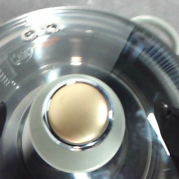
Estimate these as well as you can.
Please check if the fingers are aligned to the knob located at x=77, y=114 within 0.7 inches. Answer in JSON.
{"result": true}
